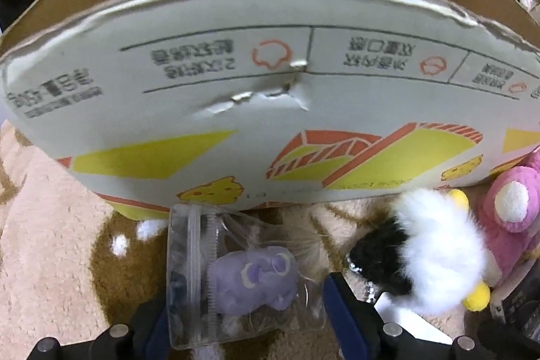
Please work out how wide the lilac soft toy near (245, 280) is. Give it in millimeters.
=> 25 mm.
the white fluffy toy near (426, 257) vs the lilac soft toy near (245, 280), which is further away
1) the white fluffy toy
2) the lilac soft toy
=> 2) the lilac soft toy
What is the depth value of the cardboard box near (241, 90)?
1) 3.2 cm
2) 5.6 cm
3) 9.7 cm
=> 2) 5.6 cm
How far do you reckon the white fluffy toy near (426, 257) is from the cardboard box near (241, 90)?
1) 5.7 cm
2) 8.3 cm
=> 2) 8.3 cm
